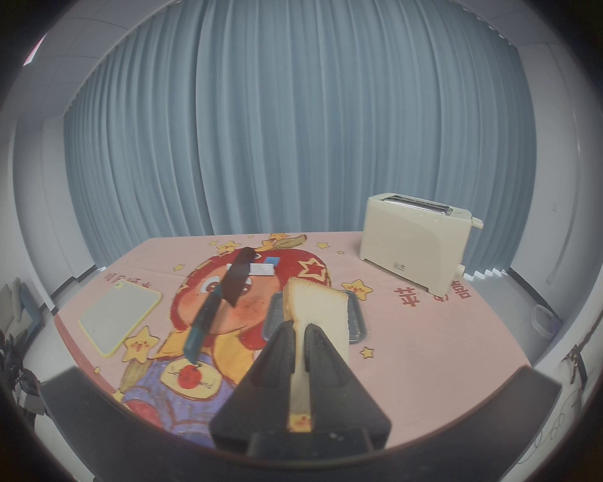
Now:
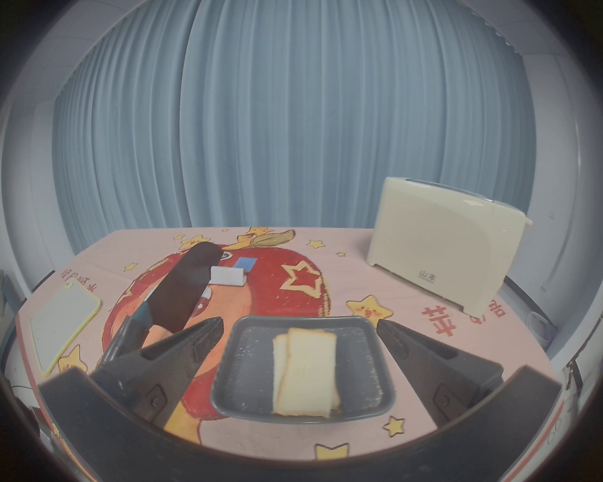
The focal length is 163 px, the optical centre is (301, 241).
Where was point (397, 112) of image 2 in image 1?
[393, 121]
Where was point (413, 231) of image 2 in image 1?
[387, 235]
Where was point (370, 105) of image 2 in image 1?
[368, 117]
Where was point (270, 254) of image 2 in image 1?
[289, 253]
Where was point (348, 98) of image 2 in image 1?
[348, 112]
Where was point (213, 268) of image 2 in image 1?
[251, 265]
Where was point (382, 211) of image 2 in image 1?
[366, 222]
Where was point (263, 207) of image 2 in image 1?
[277, 213]
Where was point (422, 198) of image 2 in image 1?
[391, 212]
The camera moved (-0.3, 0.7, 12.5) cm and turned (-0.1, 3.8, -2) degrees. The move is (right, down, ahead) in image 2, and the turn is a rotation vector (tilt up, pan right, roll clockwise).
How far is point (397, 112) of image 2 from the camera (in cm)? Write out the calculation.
Match in image 1: (393, 121)
Lens distortion: too large to triangulate
Depth by eye ≈ 65.2 cm
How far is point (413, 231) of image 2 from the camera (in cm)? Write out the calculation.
Match in image 1: (387, 235)
Lens distortion: too large to triangulate
Depth by eye ≈ 21.1 cm
